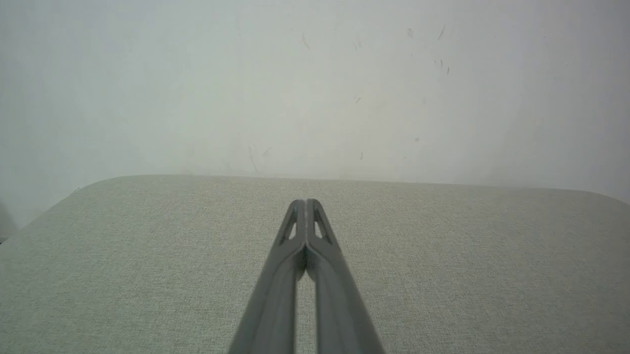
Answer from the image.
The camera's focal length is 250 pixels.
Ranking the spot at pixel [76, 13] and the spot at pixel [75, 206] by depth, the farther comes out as the spot at pixel [76, 13].
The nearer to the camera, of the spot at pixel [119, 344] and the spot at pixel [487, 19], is the spot at pixel [119, 344].
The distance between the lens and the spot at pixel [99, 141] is 59.9 cm.
